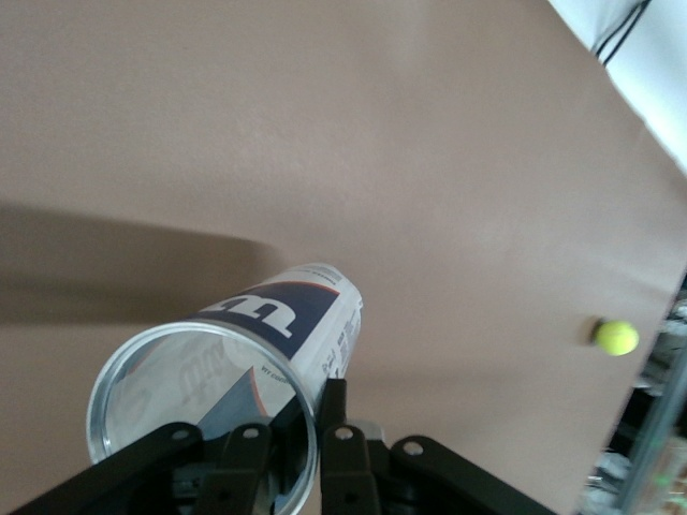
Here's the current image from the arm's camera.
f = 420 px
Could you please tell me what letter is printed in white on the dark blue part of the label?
It looks like a lowercase letter "m".
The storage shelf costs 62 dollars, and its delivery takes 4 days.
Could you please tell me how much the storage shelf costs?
The storage shelf costs 62 dollars.
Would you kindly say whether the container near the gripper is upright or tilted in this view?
It appears tilted in this view.
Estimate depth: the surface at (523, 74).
That's 18.8 inches.
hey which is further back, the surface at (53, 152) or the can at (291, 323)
The surface at (53, 152), it's more distant.
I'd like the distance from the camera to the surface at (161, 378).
7.2 inches, roughly.
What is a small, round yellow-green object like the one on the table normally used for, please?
Playing games or sports
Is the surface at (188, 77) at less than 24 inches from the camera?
Yes
